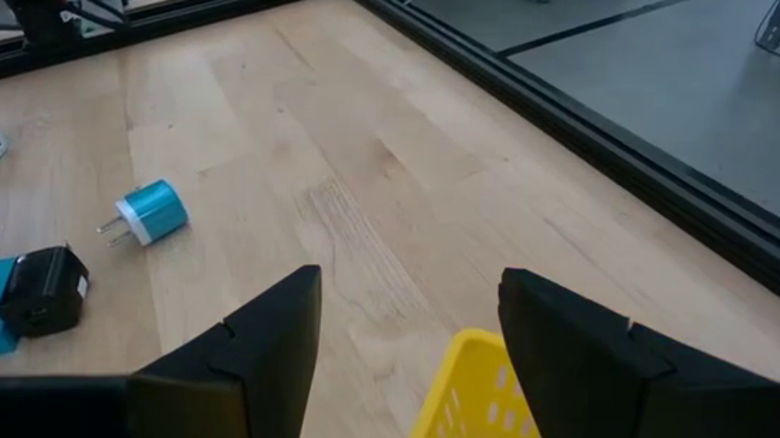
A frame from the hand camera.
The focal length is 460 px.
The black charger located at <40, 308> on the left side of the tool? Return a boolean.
True
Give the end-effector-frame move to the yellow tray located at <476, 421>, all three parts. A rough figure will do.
Right by 4 cm; down by 9 cm; forward by 5 cm.
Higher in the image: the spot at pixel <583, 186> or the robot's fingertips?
The spot at pixel <583, 186>.
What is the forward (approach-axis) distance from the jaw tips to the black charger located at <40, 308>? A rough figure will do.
12 cm.
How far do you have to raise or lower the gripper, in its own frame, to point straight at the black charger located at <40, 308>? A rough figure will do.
Down by 8 cm.
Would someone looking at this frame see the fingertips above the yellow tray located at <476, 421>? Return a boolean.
True.
